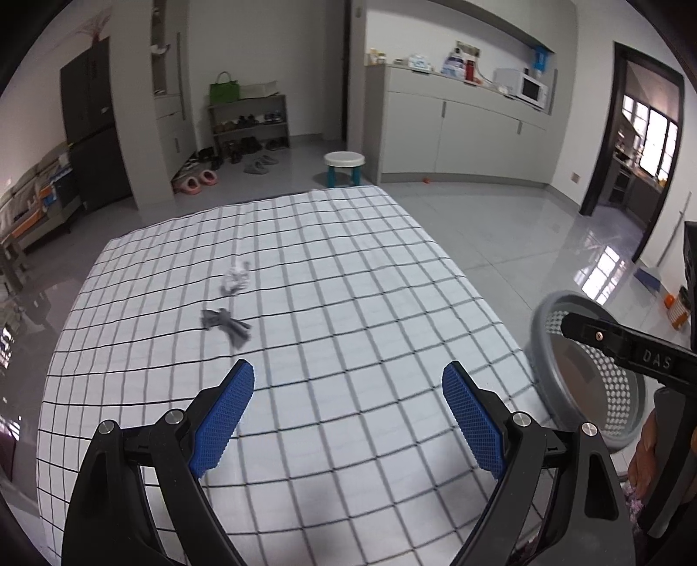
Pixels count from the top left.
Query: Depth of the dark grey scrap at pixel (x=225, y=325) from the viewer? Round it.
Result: 28 cm.
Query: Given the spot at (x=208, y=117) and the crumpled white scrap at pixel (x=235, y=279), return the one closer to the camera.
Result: The crumpled white scrap at pixel (x=235, y=279).
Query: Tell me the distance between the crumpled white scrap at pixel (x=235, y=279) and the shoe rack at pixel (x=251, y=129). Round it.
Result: 273 cm.
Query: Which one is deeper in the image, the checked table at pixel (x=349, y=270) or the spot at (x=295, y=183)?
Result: The spot at (x=295, y=183).
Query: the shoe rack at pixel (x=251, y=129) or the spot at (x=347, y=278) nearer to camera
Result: The spot at (x=347, y=278).
